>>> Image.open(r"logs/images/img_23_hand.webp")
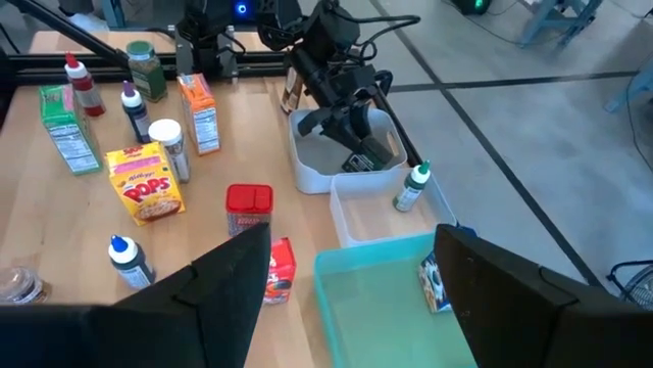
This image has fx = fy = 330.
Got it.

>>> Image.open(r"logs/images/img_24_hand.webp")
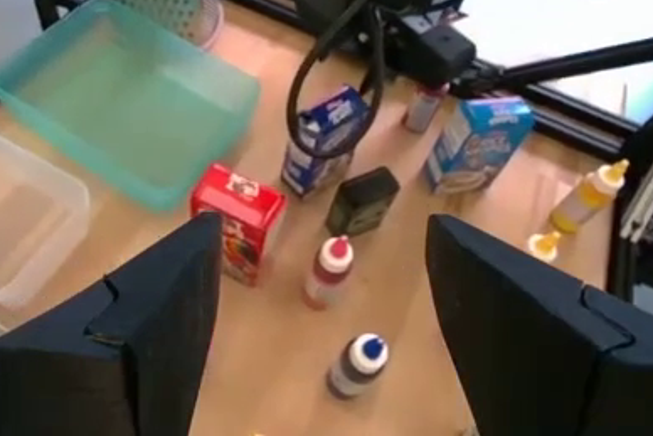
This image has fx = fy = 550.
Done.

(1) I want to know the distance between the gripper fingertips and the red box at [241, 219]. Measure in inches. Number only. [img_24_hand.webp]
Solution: 13.8
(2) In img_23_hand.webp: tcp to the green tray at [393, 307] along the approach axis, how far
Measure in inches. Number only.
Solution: 11.8
